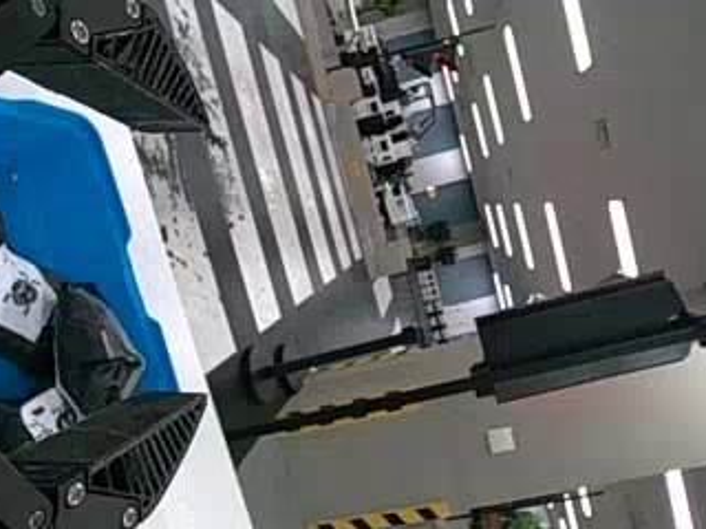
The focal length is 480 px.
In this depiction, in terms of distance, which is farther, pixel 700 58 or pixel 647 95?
pixel 647 95

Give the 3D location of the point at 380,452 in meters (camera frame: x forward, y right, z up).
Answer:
(2.561, 0.151, -1.016)

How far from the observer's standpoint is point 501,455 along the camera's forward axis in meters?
2.46

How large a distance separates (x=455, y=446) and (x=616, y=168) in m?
2.91

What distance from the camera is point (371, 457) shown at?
2.57m

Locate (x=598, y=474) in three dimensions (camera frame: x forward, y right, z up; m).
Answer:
(2.393, 1.276, -1.096)

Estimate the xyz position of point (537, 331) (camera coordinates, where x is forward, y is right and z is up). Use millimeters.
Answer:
(1706, 673, -246)

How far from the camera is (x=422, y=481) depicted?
8.359 ft

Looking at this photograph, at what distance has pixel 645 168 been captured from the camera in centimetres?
347.5

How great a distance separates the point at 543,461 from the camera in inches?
95.63

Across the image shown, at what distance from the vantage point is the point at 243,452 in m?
2.25

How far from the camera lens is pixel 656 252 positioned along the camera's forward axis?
3.57m

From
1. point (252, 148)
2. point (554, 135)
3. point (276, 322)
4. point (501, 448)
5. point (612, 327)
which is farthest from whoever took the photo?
point (554, 135)

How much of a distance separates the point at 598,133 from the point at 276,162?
289.9 cm

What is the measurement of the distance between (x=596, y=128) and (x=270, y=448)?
3861mm

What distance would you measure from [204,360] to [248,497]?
2.194ft

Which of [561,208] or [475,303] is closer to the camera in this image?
[561,208]

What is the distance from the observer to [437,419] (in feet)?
8.15

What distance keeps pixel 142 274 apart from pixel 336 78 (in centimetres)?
677.1

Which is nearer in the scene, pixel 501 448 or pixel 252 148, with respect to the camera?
pixel 501 448

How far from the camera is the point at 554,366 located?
163.1 centimetres

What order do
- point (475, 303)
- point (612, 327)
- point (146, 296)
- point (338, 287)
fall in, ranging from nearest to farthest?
point (146, 296)
point (612, 327)
point (338, 287)
point (475, 303)

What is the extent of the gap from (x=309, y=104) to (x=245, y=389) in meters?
4.20
